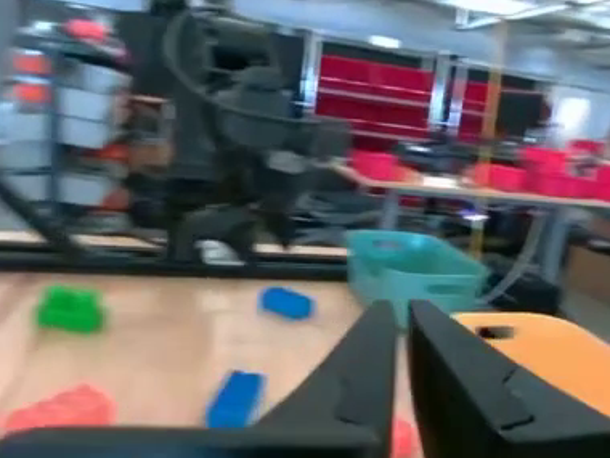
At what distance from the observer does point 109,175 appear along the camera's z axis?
2865mm

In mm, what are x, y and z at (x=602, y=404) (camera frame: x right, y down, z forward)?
(262, 154, 432)

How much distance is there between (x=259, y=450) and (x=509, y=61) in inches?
211.62

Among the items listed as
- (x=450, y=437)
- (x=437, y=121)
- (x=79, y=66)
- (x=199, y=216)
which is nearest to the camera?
(x=450, y=437)

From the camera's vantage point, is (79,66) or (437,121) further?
(437,121)

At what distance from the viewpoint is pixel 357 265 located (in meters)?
0.704

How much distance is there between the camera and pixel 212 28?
0.545m

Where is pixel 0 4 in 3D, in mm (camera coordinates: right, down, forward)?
(-2588, -1923, 4643)

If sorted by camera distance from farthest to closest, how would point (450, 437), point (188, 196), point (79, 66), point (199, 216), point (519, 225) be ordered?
point (519, 225)
point (79, 66)
point (188, 196)
point (199, 216)
point (450, 437)

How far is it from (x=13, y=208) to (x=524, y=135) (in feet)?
13.141

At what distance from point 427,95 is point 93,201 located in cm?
270.8

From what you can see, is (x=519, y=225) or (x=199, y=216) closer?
(x=199, y=216)

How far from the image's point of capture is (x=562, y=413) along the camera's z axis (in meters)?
0.058

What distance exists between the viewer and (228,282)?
0.724m

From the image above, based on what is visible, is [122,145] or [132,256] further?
[122,145]

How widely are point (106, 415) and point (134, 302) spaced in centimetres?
23.8

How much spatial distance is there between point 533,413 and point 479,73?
4.630m

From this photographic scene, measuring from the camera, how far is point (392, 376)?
2.86 inches

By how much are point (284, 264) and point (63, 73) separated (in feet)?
7.244

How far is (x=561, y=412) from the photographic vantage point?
0.190 feet

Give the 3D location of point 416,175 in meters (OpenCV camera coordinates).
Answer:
(0.581, -0.273, 2.647)

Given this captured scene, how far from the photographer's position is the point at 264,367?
1.669ft

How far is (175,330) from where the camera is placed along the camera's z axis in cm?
56.8
